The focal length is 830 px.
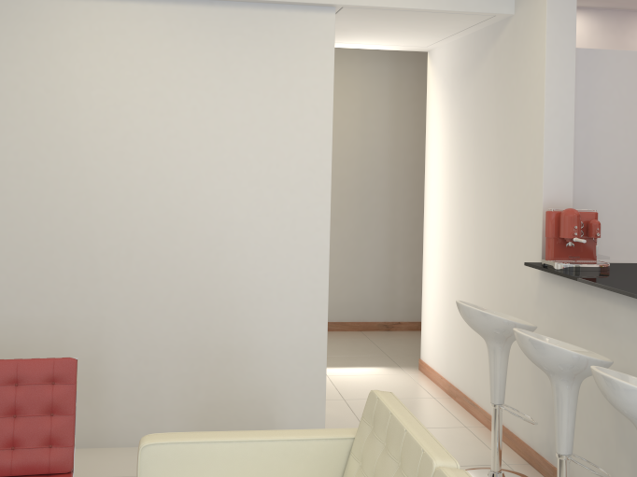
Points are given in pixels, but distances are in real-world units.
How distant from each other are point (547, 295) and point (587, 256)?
328mm

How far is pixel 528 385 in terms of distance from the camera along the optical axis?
16.9 feet

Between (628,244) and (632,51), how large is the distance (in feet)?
3.94

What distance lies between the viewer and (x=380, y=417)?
2.96m

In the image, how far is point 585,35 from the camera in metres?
7.14

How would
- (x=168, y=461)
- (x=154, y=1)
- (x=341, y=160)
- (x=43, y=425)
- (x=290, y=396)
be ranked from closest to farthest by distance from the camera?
(x=168, y=461), (x=43, y=425), (x=154, y=1), (x=290, y=396), (x=341, y=160)

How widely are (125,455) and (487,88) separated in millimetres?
3367

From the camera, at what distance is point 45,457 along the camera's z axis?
12.5ft

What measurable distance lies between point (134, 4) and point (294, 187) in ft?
4.93

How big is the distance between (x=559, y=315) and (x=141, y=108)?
8.98 ft

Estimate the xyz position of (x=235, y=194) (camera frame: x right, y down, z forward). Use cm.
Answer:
(-52, -27, 515)

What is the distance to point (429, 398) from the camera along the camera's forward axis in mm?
6477

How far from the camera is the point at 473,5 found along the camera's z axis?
5.21 meters

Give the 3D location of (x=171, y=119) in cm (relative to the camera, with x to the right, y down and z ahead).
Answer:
(-91, -73, 504)

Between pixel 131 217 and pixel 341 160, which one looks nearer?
pixel 131 217

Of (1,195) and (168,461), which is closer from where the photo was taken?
(168,461)

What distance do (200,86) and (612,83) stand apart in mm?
2562

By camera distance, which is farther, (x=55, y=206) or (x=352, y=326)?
(x=352, y=326)

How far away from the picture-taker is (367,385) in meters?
6.79

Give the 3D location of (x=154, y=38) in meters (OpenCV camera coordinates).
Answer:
(-1.01, -1.23, 4.98)

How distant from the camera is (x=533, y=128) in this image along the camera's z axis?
5.01 meters

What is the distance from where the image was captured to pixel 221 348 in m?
5.23

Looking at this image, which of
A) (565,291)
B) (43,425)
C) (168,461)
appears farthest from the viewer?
(565,291)
